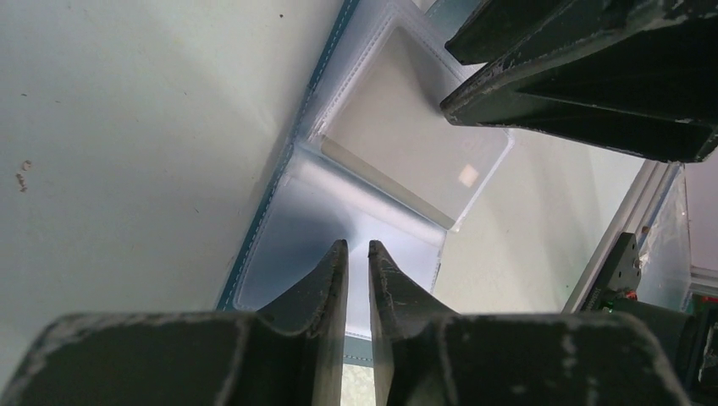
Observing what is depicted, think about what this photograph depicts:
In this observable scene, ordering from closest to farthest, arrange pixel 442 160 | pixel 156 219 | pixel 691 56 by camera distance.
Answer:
1. pixel 691 56
2. pixel 156 219
3. pixel 442 160

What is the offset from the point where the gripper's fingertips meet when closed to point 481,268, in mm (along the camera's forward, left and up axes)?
(78, -77, -23)

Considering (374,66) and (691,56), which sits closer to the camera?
(691,56)

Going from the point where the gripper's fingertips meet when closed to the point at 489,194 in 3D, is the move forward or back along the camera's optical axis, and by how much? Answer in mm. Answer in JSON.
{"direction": "forward", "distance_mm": 76}

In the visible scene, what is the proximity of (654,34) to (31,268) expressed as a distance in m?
0.170

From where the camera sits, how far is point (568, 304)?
31.1 centimetres

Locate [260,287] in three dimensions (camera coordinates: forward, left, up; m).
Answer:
(0.137, 0.038, -0.031)

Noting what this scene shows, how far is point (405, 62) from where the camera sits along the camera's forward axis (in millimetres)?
141

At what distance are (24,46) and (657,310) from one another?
421 mm

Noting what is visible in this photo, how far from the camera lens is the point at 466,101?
0.128m

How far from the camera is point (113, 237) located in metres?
0.108

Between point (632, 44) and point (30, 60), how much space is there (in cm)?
15.4

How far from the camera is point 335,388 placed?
0.290 ft

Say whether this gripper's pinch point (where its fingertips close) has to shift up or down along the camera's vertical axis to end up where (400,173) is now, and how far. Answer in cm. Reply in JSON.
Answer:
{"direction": "up", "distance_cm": 3.1}

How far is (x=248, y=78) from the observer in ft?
0.421

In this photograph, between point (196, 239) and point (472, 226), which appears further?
point (472, 226)

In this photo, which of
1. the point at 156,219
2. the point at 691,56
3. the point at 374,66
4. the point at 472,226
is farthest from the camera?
the point at 472,226

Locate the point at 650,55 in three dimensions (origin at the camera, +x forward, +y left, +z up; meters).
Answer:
(0.091, -0.073, 0.038)

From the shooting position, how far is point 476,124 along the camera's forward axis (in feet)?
0.464

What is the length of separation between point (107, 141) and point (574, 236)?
327 millimetres

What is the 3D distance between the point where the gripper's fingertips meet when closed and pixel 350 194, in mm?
22

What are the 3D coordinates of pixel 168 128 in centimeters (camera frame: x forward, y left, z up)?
(11.5, 6.1, 2.4)

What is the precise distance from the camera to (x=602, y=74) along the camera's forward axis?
0.330 ft

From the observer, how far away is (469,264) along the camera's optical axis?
21.9cm

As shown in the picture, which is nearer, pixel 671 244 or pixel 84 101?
pixel 84 101

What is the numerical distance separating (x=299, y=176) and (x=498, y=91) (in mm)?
76

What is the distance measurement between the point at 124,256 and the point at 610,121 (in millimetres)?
159
